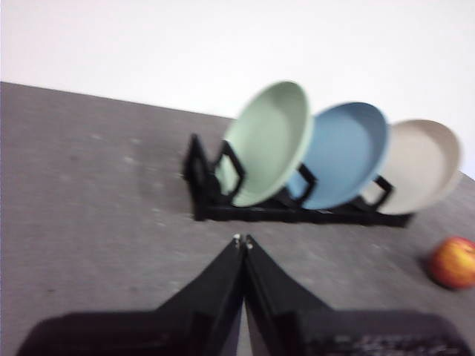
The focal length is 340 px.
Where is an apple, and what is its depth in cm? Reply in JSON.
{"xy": [454, 263], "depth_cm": 47.6}
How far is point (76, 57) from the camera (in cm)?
69.3
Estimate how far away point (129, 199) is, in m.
0.471
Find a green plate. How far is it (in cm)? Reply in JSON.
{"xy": [271, 140], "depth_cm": 52.1}
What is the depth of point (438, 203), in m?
0.775
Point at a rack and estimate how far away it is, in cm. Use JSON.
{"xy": [297, 212], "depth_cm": 52.7}
